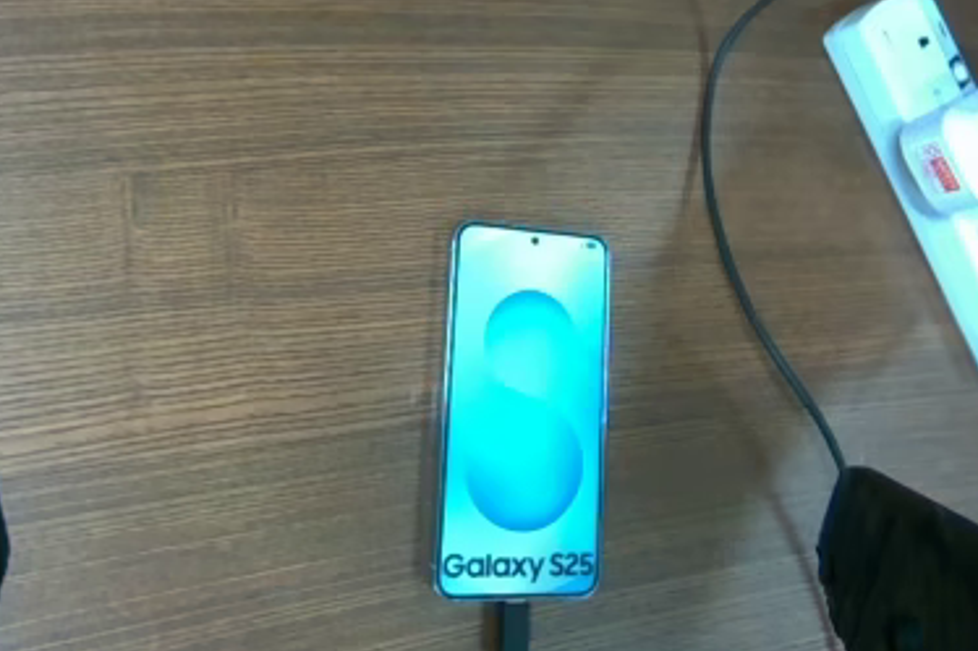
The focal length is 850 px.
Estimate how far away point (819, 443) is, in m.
0.397
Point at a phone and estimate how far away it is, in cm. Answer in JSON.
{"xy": [521, 461], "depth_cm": 33.7}
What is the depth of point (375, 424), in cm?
32.9
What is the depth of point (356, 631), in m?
0.316
